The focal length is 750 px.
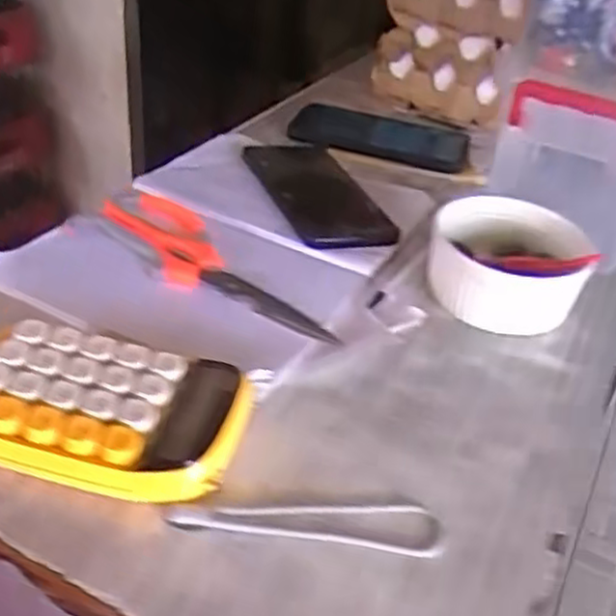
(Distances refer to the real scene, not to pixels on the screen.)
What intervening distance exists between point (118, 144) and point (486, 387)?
4.654ft

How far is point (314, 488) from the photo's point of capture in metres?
0.366

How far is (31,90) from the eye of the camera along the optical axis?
1808mm

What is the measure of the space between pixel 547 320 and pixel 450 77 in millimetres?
371

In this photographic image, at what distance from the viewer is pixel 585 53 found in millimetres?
502

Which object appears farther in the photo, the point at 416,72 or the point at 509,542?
the point at 416,72

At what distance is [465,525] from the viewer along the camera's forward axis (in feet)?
1.183

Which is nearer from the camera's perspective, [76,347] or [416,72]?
[76,347]

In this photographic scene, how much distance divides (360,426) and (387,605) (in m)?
0.103

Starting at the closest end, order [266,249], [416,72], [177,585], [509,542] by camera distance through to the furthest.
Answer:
[177,585] → [509,542] → [266,249] → [416,72]

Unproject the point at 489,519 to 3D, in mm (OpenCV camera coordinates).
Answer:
(89, 104, 364)

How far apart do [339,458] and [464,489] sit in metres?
0.066

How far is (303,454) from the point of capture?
382mm

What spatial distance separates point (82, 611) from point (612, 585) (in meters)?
1.535

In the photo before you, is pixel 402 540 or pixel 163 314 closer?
pixel 402 540

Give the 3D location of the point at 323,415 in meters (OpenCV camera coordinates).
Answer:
(0.009, 0.059, 0.406)

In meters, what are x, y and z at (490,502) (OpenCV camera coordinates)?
(0.092, 0.098, 0.374)

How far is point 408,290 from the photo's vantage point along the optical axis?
0.505 m

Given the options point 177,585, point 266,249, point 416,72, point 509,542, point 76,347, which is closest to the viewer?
point 177,585

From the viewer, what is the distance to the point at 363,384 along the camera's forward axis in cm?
42.8

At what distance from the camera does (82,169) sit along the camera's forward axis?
1.830 m

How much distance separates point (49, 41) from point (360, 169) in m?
1.212

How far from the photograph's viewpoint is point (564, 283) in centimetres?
45.9
